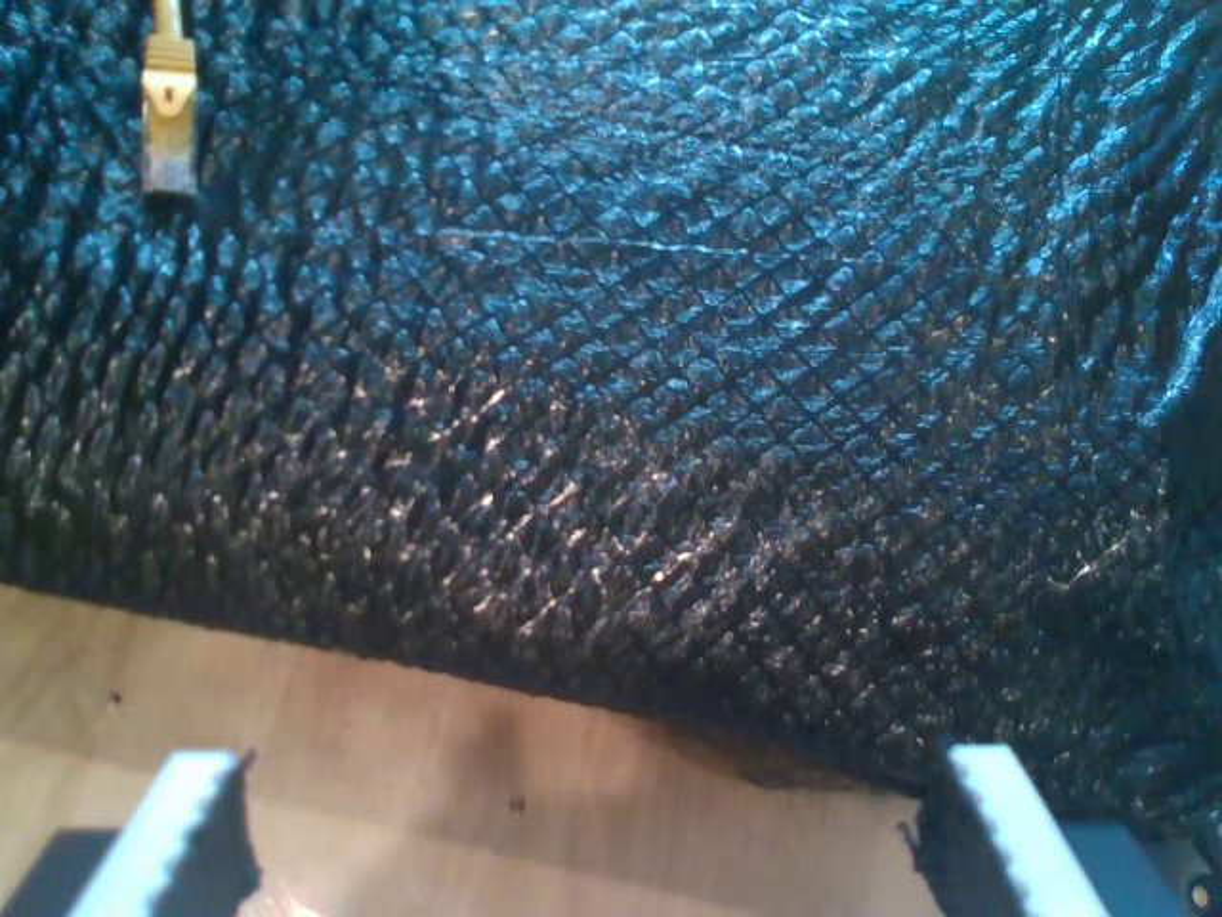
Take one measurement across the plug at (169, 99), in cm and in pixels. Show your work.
Real size ≈ 1.2 cm
Opposite edges: (142, 99), (195, 99)
Size in the image = 195 - 142 = 53 px
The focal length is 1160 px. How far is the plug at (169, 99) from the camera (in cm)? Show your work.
Depth = focal length × real size / size in the image = 1160 × 1.2 / 53 = 26.3 cm
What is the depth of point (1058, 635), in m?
0.25
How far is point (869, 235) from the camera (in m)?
0.28
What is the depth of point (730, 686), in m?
0.24
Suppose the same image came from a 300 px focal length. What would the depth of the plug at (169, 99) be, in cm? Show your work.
Depth = focal length × real size / size in the image = 300 × 1.2 / 53 = 6.8 cm
